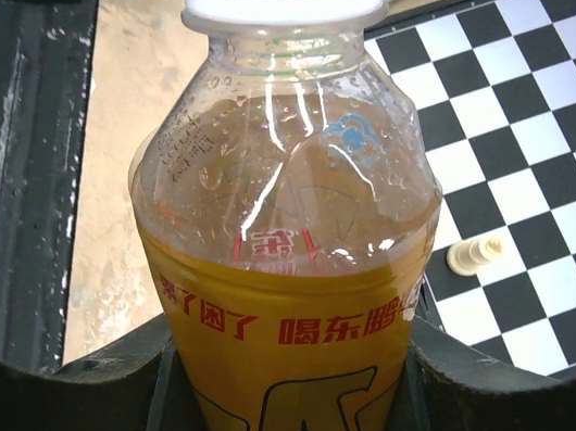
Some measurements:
From the camera's viewpoint, the closer of the surface at <142, 342> and the surface at <551, 227> is the surface at <142, 342>.
Of the surface at <370, 263> and the surface at <389, 22>, the camera is farther from the surface at <389, 22>.
In the real scene, the surface at <504, 204> and the surface at <440, 414> are separated by 29.3 centimeters, point to point.
From the lens, the surface at <440, 414> is about 6.0 centimeters away.
